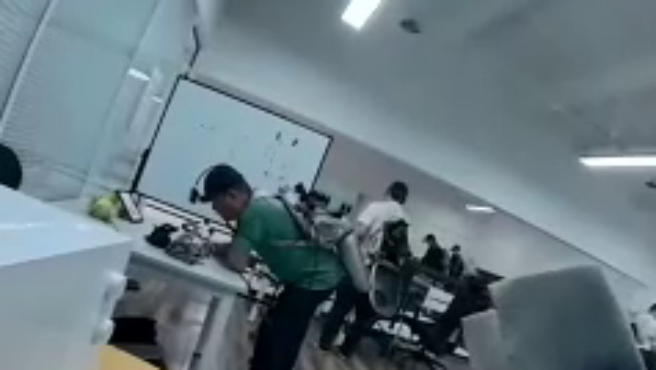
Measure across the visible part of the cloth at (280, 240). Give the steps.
Physical size ≈ 58.3 cm
Opposite edges: (248, 207), (329, 289)
Size in the image = √((329 − 248)² + (289 − 207)²) = 115 px
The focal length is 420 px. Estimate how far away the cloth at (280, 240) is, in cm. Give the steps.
Distance from the camera = focal length × physical size ÷ size in the image = 420 × 58.3 ÷ 115 = 212.9 cm
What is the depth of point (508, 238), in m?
5.170
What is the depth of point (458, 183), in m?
4.721
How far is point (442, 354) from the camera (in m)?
4.289
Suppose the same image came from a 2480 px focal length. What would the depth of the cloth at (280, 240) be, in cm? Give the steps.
Distance from the camera = focal length × physical size ÷ size in the image = 2480 × 58.3 ÷ 115 = 1257.3 cm
